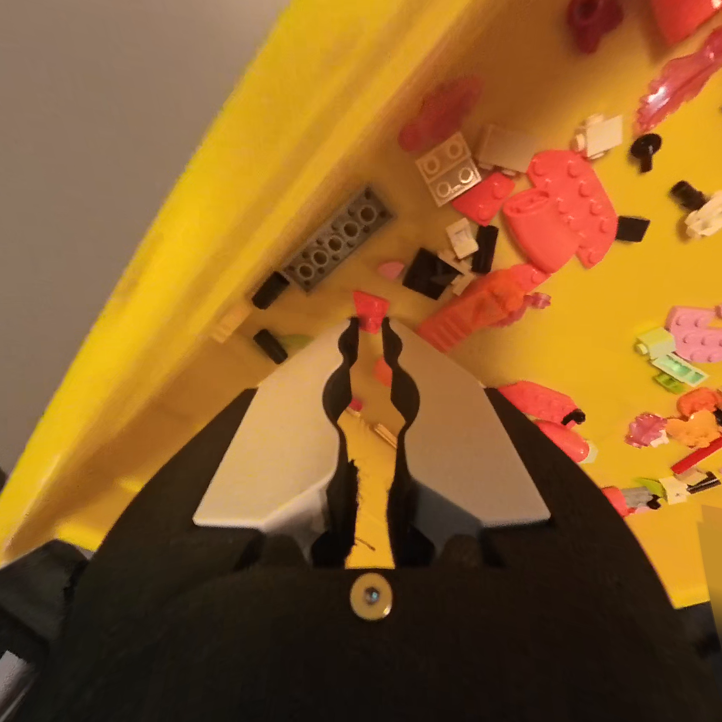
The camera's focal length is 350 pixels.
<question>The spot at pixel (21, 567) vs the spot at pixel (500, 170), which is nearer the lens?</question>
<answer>The closer one is the spot at pixel (500, 170).</answer>
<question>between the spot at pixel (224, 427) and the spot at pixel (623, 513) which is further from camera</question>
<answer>That would be the spot at pixel (623, 513).</answer>
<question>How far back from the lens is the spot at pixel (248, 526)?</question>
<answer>The spot at pixel (248, 526) sits about 6.4 cm away.</answer>
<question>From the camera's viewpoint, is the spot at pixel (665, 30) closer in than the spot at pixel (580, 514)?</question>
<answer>No.</answer>
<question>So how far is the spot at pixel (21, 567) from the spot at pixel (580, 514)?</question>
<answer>Looks like 206.4 cm.</answer>
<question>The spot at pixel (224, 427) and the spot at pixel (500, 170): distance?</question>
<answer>Close to 11.5 cm.</answer>
